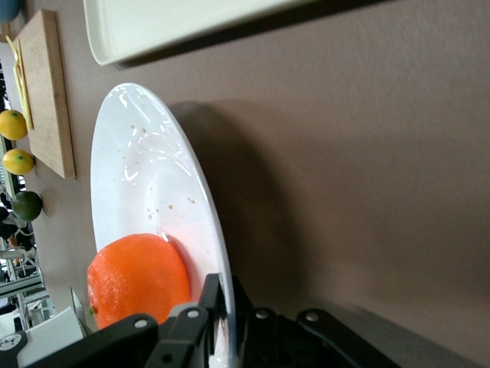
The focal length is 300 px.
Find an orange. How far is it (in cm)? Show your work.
Position in the image: (136, 275)
Edges: (87, 284), (186, 275)
Size in the image = √((186 − 87)² + (284 − 275)²) = 99 px
Real size ≈ 6.3 cm
Distance from the camera = focal length × real size / size in the image = 300 × 6.3 / 99 = 19.1 cm
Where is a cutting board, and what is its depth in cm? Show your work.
Position in the image: (50, 137)
Edges: (35, 15), (53, 170)
Size in the image = √((53 − 35)² + (170 − 15)²) = 156 px
Real size ≈ 23.7 cm
Distance from the camera = focal length × real size / size in the image = 300 × 23.7 / 156 = 45.6 cm
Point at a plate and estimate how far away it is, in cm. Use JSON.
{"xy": [148, 187], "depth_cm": 23.6}
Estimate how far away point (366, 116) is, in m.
0.111
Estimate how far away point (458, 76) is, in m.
0.088
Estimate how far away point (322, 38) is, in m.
0.119
